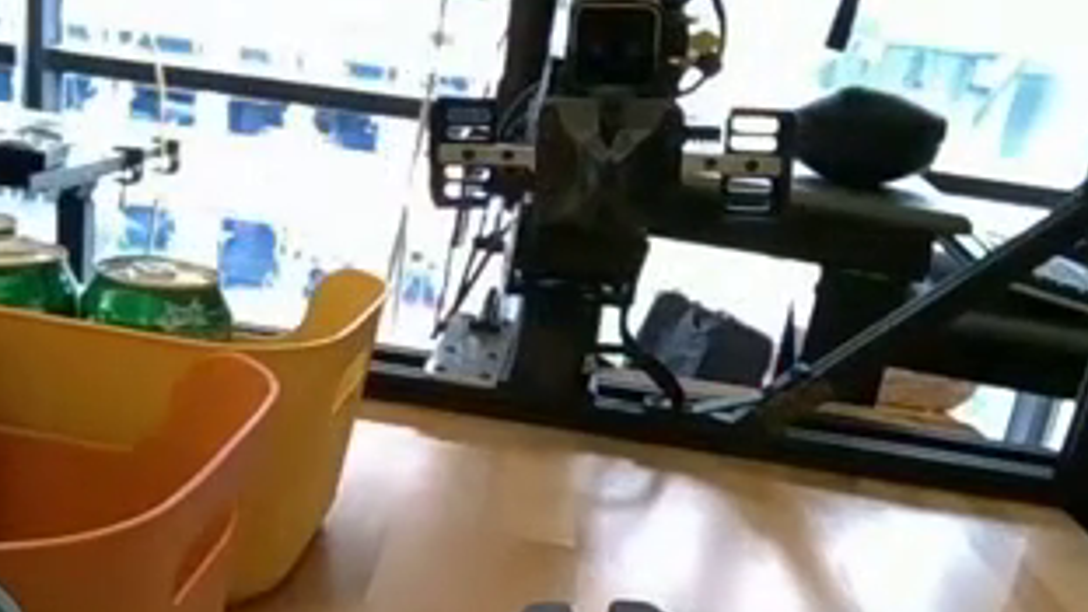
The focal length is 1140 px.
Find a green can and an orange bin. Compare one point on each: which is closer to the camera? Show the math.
Green can: pixel (155, 295), depth ≈ 47.8 cm
Orange bin: pixel (71, 561), depth ≈ 26.9 cm
Comparison: 26.9 < 47.8
Closer to the camera: orange bin
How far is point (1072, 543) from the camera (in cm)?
65.6
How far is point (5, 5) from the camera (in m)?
2.66
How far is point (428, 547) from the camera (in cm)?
54.0
